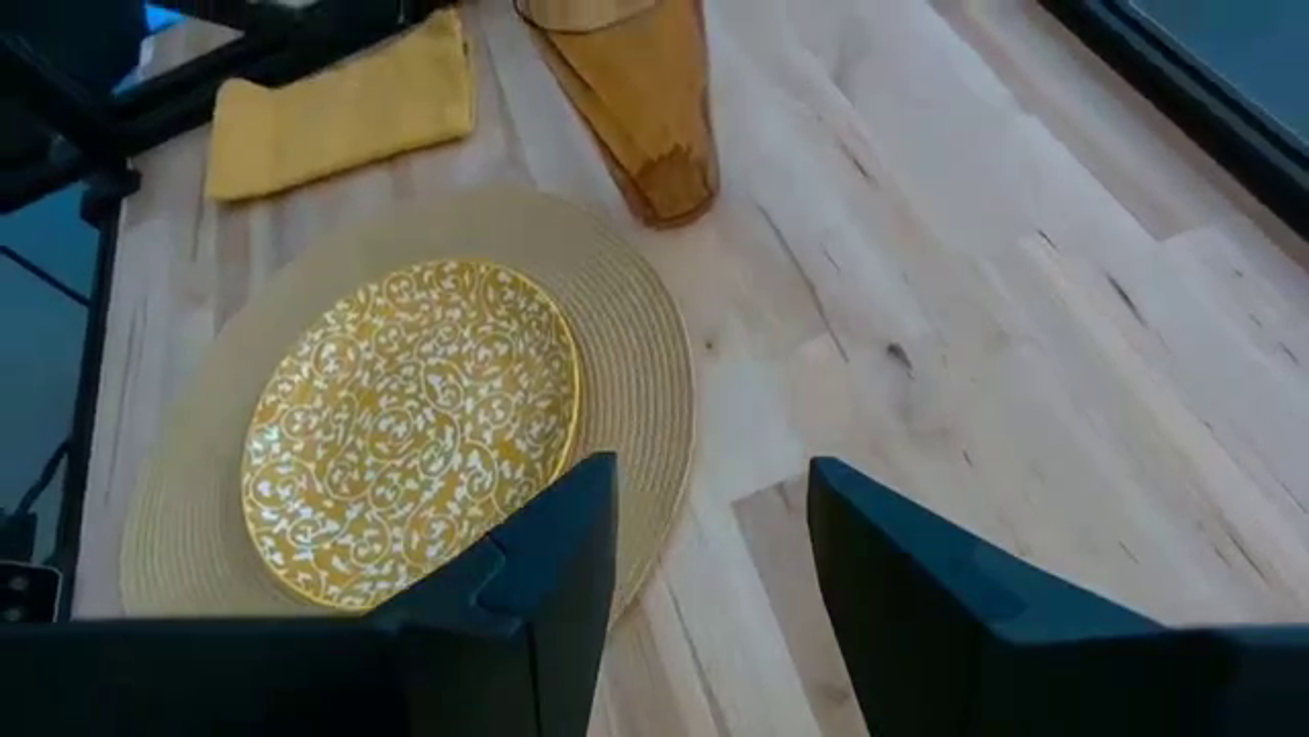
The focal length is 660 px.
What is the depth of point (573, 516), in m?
0.08
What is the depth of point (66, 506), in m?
0.45
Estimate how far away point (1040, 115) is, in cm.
40.3
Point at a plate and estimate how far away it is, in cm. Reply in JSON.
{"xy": [412, 432], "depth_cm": 40.8}
